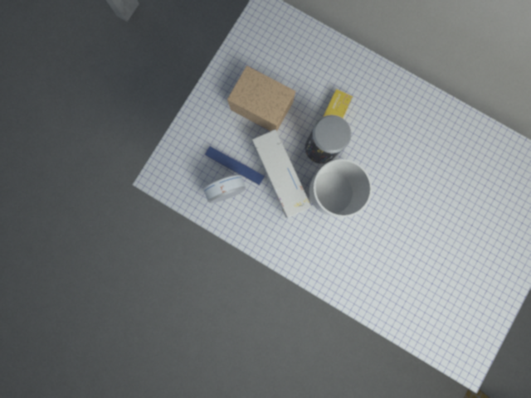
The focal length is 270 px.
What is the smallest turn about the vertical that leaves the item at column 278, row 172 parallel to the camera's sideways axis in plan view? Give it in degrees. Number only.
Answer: 66
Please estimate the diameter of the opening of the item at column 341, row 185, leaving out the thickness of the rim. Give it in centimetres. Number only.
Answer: 10.5
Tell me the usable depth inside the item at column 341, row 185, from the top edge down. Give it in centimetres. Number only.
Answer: 9.0
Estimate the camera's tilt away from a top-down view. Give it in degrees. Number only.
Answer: 4
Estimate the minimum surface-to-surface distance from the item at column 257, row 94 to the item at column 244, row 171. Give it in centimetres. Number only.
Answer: 9.7
